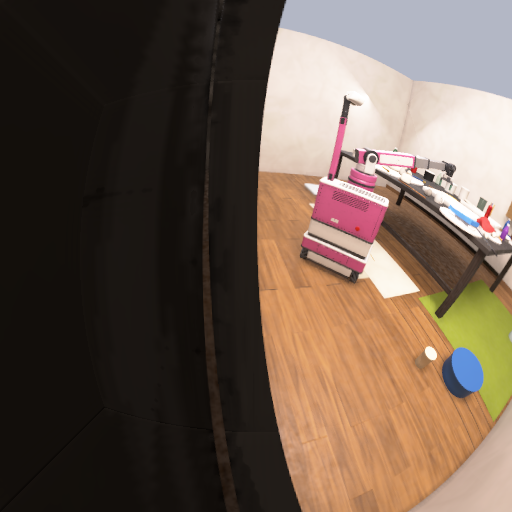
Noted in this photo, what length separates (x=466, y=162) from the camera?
7.693ft

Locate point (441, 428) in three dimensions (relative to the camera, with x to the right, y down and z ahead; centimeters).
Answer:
(107.2, 99.7, 69.1)

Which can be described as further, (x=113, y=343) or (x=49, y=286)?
(x=113, y=343)

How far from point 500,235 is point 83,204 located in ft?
8.84

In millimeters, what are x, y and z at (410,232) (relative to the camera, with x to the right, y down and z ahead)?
(2194, -334, 2651)

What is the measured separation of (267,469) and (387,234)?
296.8 centimetres

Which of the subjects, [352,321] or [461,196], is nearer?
[352,321]

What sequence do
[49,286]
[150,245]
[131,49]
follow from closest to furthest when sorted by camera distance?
[49,286] < [131,49] < [150,245]

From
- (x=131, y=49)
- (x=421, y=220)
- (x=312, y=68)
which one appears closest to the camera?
(x=131, y=49)

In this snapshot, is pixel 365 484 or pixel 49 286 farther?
pixel 365 484

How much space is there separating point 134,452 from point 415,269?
99.96 inches

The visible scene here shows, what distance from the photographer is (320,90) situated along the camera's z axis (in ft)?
10.02

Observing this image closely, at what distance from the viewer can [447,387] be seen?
2.941ft

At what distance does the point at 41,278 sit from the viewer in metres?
0.04

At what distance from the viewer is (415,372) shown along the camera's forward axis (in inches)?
40.46

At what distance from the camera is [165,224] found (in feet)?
0.73

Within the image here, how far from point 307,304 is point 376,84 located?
14.547ft

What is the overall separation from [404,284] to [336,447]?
4.976ft

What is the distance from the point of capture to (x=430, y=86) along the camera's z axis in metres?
2.54

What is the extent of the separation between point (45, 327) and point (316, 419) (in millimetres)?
1160

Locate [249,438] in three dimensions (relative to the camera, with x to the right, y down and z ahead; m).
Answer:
(-0.001, 0.032, 0.031)

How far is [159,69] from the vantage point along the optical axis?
12.5 centimetres

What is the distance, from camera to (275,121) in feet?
10.94
